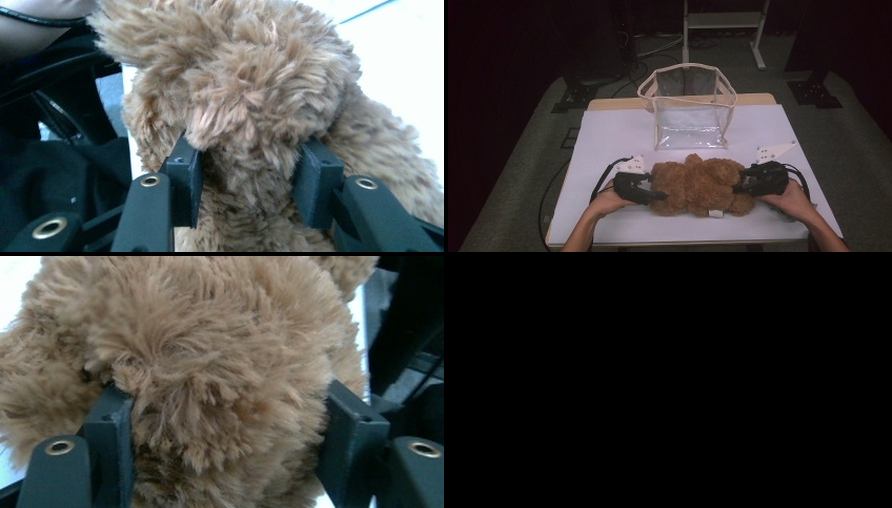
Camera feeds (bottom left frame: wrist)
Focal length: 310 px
**Question:** Not the pixel distance, the real one: how far is the surface at 313,427 from the fur at 197,320?
a: 7 centimetres
b: 10 centimetres
c: 16 centimetres
d: 4 centimetres
**Answer:** d

**Question:** Not the pixel distance, the real one: how far is the surface at 55,317 from the surface at 134,462?
a: 5 centimetres
b: 3 centimetres
**Answer:** a

**Question:** Not the pixel distance, the real one: how far is the surface at 220,382 from the surface at 256,268?
a: 2 centimetres
b: 3 centimetres
**Answer:** b

